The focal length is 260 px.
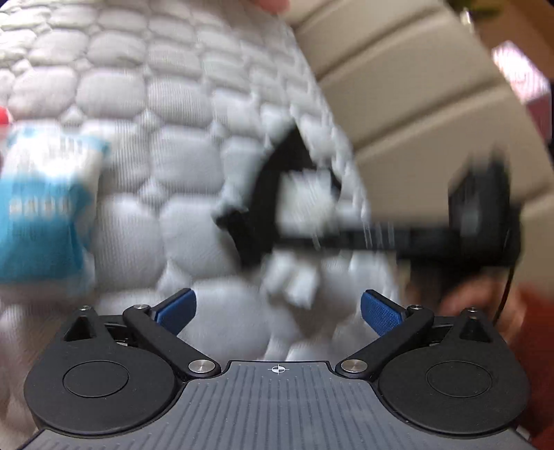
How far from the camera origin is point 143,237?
153 millimetres

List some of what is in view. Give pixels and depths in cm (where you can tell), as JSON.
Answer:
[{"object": "beige padded headboard", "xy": [398, 96], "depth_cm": 37.0}, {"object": "tissue", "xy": [304, 201]}]

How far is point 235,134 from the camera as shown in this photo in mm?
240

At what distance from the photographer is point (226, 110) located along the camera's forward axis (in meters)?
0.24

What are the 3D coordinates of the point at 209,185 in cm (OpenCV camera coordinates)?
(-5.5, -3.4, 20.2)

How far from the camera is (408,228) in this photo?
147mm

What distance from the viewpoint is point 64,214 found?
88mm

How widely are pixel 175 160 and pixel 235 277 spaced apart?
0.337ft

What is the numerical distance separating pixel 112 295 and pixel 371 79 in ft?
1.63

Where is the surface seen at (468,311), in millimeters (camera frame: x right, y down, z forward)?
(76, 33, 78)

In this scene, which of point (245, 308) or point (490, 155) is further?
point (490, 155)

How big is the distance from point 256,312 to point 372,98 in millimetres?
412

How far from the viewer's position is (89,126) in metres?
0.14

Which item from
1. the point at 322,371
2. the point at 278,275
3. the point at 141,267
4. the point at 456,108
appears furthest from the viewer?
the point at 456,108

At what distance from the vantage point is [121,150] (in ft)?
0.52

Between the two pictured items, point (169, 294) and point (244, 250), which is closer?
point (169, 294)

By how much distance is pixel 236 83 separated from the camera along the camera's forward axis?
0.27 m

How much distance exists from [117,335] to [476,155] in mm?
453
